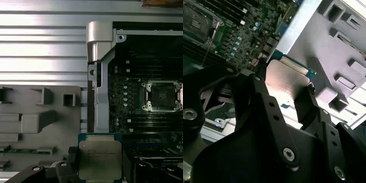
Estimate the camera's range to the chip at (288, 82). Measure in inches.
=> 6 inches
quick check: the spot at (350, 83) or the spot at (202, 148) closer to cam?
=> The spot at (202, 148)
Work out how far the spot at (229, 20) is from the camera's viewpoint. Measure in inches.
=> 12 inches
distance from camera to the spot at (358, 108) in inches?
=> 18 inches
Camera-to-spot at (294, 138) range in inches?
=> 3 inches
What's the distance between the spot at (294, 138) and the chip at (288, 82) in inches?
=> 3 inches
